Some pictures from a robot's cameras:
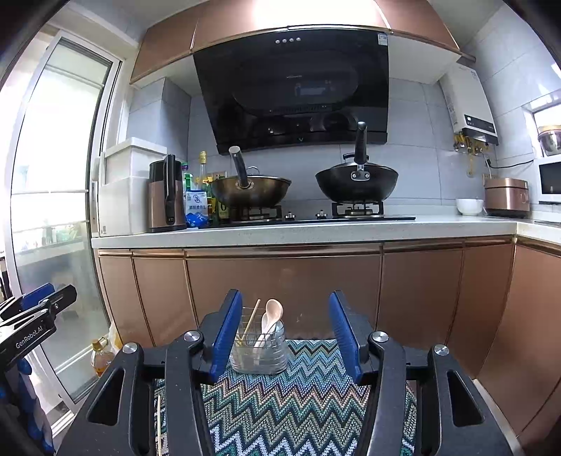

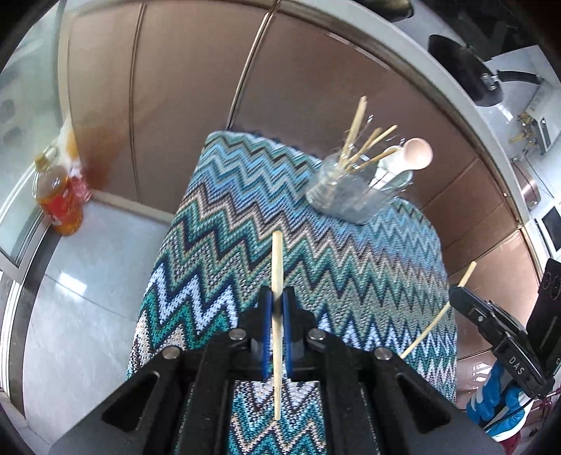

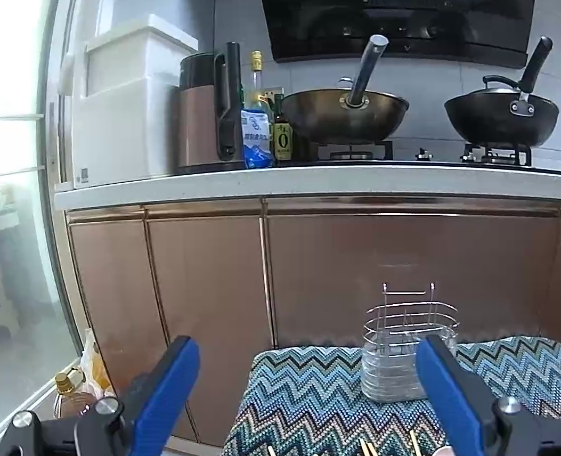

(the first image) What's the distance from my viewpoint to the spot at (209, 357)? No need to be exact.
7 cm
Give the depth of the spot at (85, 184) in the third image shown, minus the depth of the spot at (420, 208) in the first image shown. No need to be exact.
-36 cm
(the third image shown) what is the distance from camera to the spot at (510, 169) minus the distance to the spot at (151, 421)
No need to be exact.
39 cm
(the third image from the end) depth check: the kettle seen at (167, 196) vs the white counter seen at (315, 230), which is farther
The kettle
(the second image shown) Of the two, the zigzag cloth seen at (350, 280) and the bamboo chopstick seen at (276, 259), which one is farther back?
The zigzag cloth
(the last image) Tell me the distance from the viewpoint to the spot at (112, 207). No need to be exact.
65 cm
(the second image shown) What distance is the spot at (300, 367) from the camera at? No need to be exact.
7 cm
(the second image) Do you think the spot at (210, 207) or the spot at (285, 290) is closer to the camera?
The spot at (285, 290)
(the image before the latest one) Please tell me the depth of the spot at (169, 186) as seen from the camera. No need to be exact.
57 cm
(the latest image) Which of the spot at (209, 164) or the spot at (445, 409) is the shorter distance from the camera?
The spot at (445, 409)
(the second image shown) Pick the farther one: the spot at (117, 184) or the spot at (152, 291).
The spot at (117, 184)
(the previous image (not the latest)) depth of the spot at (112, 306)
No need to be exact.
51 cm
